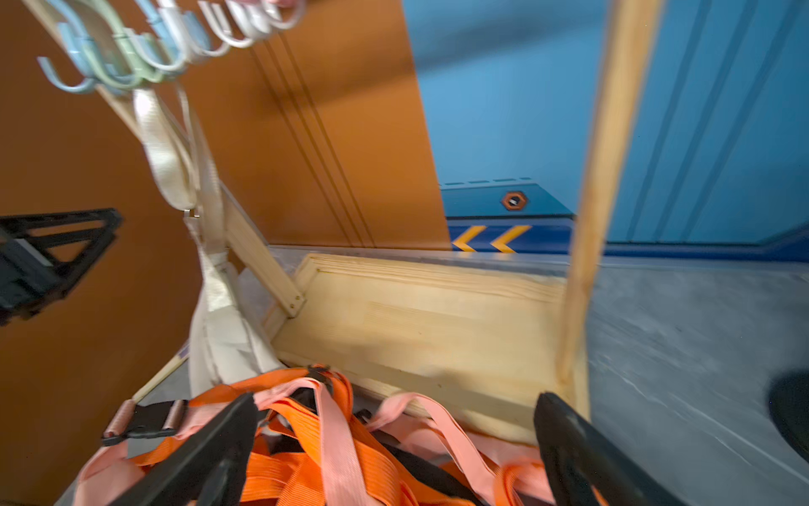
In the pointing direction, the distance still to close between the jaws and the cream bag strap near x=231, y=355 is 222 mm.
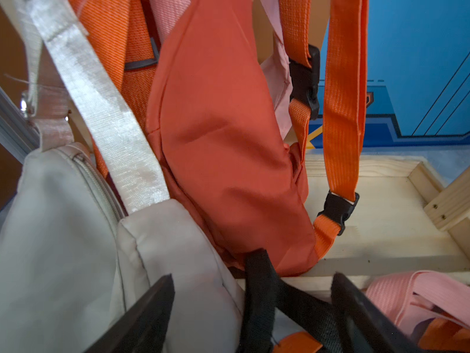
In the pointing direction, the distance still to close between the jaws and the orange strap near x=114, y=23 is 90 mm.
